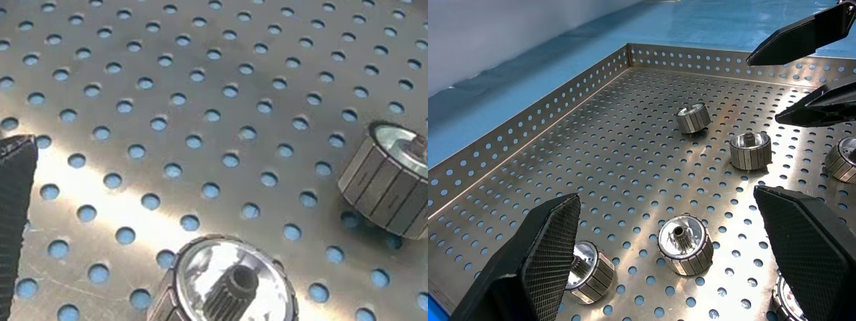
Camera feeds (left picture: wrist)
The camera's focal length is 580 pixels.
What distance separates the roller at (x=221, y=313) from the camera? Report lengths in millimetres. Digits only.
161

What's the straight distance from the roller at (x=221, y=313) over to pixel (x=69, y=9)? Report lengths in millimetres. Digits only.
171

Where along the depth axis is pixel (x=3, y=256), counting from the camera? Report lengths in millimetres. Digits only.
84

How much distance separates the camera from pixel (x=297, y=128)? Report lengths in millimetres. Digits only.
247

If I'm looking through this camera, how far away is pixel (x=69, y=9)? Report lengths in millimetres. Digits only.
269

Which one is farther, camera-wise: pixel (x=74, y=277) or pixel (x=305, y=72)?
pixel (x=305, y=72)

